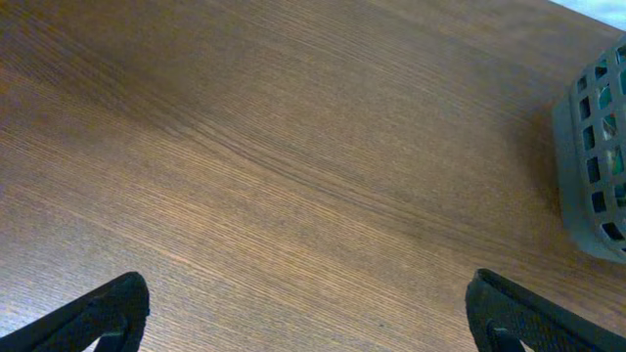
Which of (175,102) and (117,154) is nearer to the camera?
(117,154)

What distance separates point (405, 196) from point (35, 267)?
33.3cm

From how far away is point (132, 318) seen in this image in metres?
0.084

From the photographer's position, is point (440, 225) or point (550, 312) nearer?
point (550, 312)

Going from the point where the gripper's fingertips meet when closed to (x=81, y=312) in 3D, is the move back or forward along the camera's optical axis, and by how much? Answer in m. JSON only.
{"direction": "back", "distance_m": 0.029}

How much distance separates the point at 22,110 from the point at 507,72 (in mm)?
541

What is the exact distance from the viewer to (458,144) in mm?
355

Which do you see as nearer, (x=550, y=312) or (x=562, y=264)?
(x=550, y=312)

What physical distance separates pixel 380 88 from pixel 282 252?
0.710 ft

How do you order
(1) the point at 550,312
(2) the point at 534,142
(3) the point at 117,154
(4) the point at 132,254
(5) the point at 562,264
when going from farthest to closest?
(2) the point at 534,142 > (5) the point at 562,264 > (3) the point at 117,154 > (4) the point at 132,254 > (1) the point at 550,312

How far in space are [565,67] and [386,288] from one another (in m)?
0.391

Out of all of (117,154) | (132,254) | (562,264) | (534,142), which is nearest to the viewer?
(132,254)

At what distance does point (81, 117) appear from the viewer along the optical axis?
306 mm

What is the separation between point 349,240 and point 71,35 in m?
0.363

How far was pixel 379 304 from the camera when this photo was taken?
284 mm

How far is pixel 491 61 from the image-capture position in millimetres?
406

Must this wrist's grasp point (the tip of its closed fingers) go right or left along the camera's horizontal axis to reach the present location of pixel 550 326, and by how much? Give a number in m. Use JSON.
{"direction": "right", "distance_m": 0.051}

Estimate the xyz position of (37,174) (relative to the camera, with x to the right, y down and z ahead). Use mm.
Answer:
(-248, -2, 282)

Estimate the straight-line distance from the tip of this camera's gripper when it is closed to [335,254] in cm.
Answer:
20.3

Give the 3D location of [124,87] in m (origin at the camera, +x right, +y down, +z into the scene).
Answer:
(-0.194, -0.092, 0.324)

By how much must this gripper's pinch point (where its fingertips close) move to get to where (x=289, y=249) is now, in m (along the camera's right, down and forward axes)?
(-0.021, 0.032, 0.195)

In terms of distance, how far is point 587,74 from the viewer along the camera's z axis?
0.336m

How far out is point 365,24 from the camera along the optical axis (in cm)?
39.9

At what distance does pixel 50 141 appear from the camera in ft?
0.966

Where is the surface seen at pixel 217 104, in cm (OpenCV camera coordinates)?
(-10.0, -7.6, 33.1)

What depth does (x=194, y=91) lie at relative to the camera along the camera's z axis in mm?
333

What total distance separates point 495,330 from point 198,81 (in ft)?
1.110
